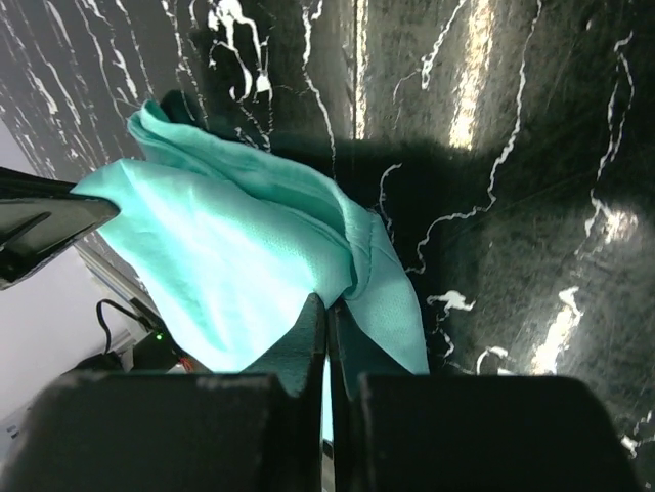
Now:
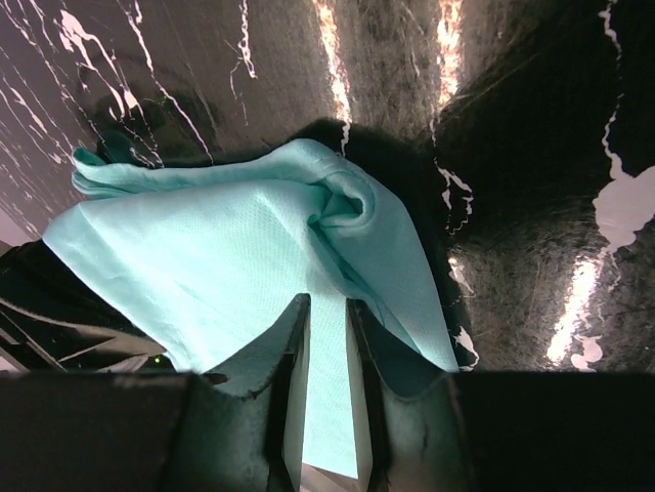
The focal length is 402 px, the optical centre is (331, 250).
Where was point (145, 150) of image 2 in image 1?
[256, 132]
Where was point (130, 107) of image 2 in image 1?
[259, 90]
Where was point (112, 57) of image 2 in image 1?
[262, 43]
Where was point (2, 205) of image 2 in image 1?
[30, 158]
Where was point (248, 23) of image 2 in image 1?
[443, 41]
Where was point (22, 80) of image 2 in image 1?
[134, 45]
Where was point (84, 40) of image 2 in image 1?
[237, 22]
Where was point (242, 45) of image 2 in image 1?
[426, 59]
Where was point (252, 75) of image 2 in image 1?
[424, 86]
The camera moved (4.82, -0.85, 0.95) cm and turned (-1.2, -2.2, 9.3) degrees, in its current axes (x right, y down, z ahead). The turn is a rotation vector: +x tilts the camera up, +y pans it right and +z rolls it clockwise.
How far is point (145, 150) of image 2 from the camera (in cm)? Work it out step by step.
Same point in image 1: (256, 132)
Lens distortion: small
With the camera's turn undone = (256, 132) rotated by (1.2, 2.2, -9.3) degrees = (253, 136)
Disparity in x = 253 - 145 = 108 px
Pixels from centre = 253 - 331 = -78 px
Depth = (focal length * move right - pixels from centre * move ahead) / disparity = (402 * 4.82 - (-78) * 0.95) / 108 = (1937.64 - (-74.1)) / 108 = 2011.74 / 108 = 18.6 cm
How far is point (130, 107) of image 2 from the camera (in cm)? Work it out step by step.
Same point in image 1: (259, 90)
Lens distortion: small
With the camera's turn undone = (259, 90) rotated by (1.2, 2.2, -9.3) degrees = (249, 94)
Disparity in x = 249 - 130 = 119 px
Pixels from centre = 249 - 331 = -82 px
Depth = (focal length * move right - pixels from centre * move ahead) / disparity = (402 * 4.82 - (-82) * 0.95) / 119 = (1937.64 - (-77.9)) / 119 = 2015.54 / 119 = 16.9 cm
